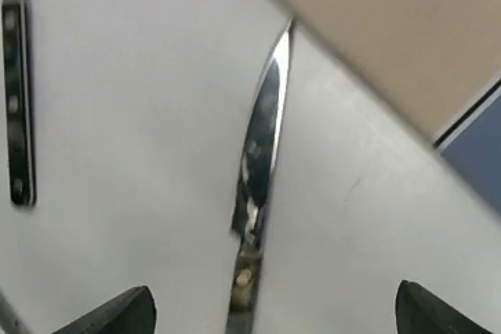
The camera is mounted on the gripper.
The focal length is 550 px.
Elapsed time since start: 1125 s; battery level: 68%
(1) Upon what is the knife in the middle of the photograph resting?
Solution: A pale grey surface
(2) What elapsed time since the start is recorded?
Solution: The recorded elapsed time is 1125 s.
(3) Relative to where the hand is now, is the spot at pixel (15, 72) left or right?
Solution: left
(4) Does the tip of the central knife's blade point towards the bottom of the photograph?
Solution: No, towards the top
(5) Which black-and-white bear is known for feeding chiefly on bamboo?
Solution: The giant panda
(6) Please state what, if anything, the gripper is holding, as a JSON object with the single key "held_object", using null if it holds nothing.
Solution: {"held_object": null}
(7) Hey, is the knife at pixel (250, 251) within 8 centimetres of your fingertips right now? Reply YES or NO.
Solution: NO
